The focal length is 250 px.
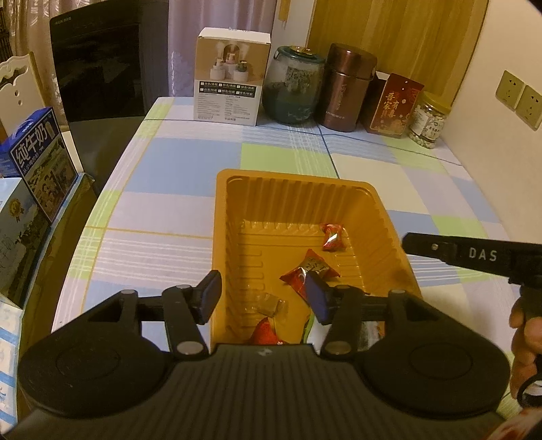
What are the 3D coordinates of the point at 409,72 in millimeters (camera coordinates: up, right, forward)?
(384, 396, 522)

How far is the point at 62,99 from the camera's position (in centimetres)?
54.9

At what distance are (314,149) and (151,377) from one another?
48.5cm

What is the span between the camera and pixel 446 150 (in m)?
0.607

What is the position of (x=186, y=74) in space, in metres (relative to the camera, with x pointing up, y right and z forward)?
(0.807, -0.445, 1.260)

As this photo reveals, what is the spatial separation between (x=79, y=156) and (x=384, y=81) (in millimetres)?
980

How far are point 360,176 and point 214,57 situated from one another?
349mm

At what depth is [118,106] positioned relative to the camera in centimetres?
61.6

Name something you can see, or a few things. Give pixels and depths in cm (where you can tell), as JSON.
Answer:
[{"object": "white box", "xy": [230, 78], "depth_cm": 42.2}, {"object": "orange plastic tray", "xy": [224, 217], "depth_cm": 24.9}, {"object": "brown canister", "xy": [346, 88], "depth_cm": 47.8}, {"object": "snack jar", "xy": [429, 120], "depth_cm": 53.2}, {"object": "glass jar", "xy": [293, 88]}, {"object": "clear-wrapped candy", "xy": [268, 303]}]

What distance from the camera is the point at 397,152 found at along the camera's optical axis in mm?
535

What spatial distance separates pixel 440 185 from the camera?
47.6cm

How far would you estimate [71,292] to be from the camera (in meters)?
0.222

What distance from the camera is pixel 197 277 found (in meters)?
0.271

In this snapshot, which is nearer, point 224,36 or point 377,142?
point 224,36

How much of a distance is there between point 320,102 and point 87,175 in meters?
0.814

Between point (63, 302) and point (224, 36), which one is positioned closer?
point (63, 302)

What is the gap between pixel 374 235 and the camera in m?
0.301

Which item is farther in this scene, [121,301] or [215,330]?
[215,330]
